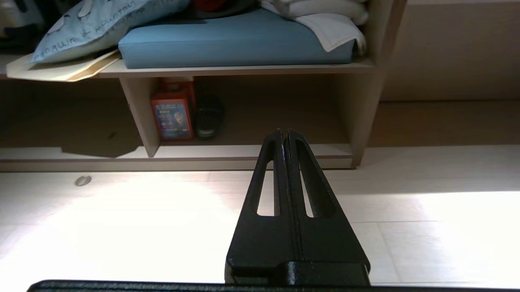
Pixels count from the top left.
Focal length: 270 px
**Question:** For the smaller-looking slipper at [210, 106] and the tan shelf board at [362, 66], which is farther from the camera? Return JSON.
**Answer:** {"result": "smaller-looking slipper"}

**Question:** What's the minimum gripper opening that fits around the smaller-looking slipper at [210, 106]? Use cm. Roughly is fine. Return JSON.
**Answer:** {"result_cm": 11}

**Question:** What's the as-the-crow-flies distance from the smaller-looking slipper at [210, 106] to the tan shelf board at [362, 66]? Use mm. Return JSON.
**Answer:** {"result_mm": 646}

